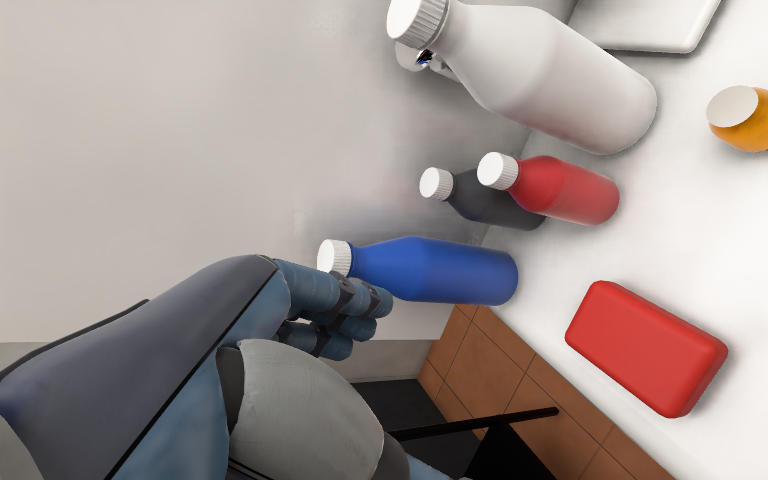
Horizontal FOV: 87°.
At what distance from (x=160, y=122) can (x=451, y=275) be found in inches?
9.86

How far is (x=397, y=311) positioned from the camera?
44.1 centimetres

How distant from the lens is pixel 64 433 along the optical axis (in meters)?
0.05

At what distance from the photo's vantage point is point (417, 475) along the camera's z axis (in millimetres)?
90

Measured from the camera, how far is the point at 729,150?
0.27 metres

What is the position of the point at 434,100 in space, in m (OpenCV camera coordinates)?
(0.044, -0.121, 0.351)

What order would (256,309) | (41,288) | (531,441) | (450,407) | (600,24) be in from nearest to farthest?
(256,309)
(41,288)
(600,24)
(531,441)
(450,407)

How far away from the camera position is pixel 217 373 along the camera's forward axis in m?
0.07

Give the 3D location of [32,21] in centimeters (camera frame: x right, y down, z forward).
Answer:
(-19.3, -12.0, 22.2)

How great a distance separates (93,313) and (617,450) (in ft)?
4.18

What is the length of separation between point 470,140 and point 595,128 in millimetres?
116

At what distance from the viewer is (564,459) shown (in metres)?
1.22

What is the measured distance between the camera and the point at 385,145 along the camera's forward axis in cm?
34.9

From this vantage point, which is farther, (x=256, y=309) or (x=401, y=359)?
(x=401, y=359)

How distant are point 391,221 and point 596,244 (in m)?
0.18

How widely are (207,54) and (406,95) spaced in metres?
0.15

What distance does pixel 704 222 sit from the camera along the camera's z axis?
0.28 meters

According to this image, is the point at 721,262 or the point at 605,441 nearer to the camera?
the point at 721,262

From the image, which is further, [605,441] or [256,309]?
[605,441]

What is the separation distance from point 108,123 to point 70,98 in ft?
0.07

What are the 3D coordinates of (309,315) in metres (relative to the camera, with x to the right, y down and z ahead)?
(-0.031, 0.031, 0.168)

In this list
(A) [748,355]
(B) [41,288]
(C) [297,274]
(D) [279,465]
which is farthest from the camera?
(B) [41,288]

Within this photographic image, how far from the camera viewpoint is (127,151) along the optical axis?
0.27 metres
